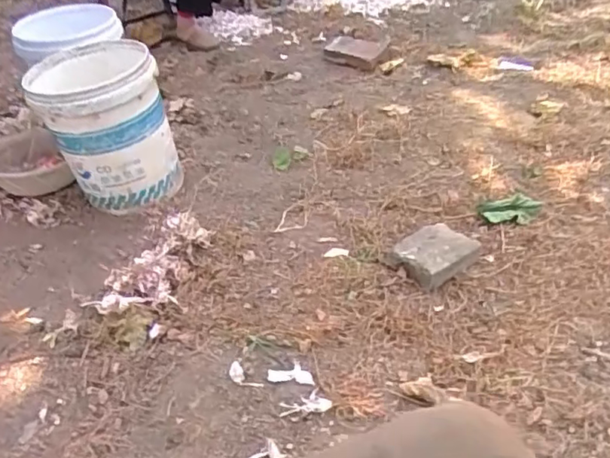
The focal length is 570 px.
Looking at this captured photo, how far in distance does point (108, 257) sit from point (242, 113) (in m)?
0.662

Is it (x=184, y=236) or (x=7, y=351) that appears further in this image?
(x=184, y=236)

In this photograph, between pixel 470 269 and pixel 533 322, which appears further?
pixel 470 269

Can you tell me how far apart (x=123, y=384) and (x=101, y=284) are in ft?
1.000

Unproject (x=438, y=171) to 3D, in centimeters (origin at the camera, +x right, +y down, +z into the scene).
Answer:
(35.8, -15.4, 152.4)

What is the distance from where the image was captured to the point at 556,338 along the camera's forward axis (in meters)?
1.064

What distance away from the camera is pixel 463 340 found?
108.5 cm

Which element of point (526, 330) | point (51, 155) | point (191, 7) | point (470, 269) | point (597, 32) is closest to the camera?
point (526, 330)

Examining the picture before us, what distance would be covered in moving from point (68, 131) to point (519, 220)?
105.9cm

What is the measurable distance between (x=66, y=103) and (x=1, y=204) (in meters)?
0.453

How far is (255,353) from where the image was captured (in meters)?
1.113

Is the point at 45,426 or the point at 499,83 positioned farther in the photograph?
the point at 499,83

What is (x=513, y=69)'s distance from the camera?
1.928 m

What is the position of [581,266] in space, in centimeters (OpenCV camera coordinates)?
(58.0, 7.8, 119.7)

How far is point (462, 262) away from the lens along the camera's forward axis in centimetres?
119.6

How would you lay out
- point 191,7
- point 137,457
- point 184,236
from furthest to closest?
point 191,7
point 184,236
point 137,457

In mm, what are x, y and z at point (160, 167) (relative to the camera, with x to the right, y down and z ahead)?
(-357, -152, 1412)

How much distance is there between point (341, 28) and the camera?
2266 mm

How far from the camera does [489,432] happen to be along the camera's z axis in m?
0.377

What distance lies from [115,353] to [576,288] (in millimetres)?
941

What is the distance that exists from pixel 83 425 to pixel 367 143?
3.121 ft

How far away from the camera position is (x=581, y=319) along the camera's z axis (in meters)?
1.101

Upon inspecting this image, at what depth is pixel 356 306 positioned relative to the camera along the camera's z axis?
1172 millimetres
